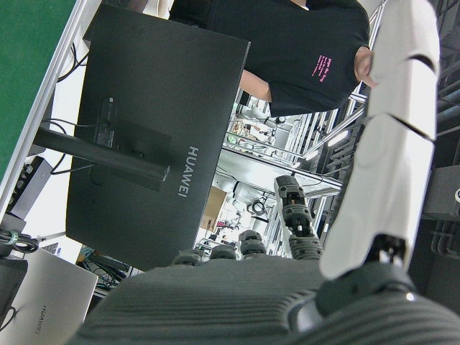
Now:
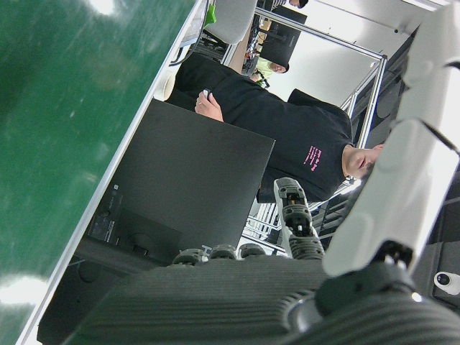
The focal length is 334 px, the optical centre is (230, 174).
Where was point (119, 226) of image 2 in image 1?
[118, 135]
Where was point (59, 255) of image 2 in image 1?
[26, 117]
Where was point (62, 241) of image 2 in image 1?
[26, 105]
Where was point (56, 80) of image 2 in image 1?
out of view
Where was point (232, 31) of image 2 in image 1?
out of view
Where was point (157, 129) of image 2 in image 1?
[141, 41]
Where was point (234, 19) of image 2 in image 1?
out of view
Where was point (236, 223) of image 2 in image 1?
[218, 126]
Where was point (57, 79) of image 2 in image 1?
out of view
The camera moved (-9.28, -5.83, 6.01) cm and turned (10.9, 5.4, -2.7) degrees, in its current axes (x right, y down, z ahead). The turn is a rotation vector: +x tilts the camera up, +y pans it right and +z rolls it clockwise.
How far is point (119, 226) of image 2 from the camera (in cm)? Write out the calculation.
In image 1: (118, 135)
Lens distortion: small
Without the rotation = (118, 135) rotated by (-10.9, -5.4, 2.7) degrees = (83, 192)
Disparity in x = 83 - 119 = -36 px
Pixels from centre = 83 - 230 = -147 px
Depth = (focal length · move right - pixels from centre · move ahead) / disparity = (334 · (-9.28) - (-147) · 6.01) / (-36) = (-3099.52 - (-883.47)) / (-36) = -2216.05 / (-36) = 61.6 cm
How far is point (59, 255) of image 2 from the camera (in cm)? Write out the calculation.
In image 1: (26, 117)
Lens distortion: small
Without the rotation = (26, 117) rotated by (-10.9, -5.4, 2.7) degrees = (-14, 169)
Disparity in y = 169 - 255 = -86 px
Pixels from centre = 169 - 174 = -5 px
Depth = (focal length · move down - pixels from centre · move ahead) / disparity = (334 · (-5.83) - (-5) · 6.01) / (-86) = (-1947.22 - (-30.05)) / (-86) = -1917.17 / (-86) = 22.3 cm
